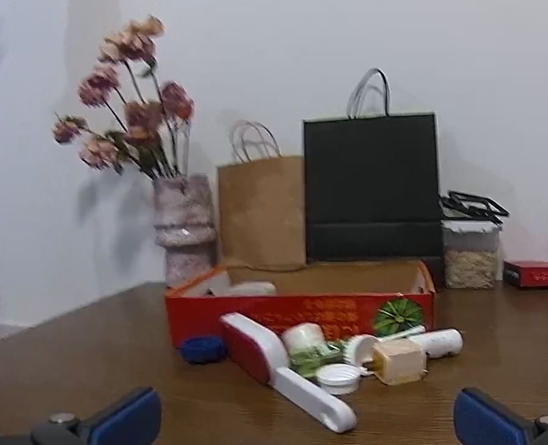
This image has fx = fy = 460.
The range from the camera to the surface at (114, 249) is 115.1 cm.
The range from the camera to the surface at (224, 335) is 51.0 cm.
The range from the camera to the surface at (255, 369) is 44.2 cm.
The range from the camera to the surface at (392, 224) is 80.8 cm.
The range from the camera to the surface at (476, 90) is 83.7 cm.
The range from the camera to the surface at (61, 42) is 116.9 cm.
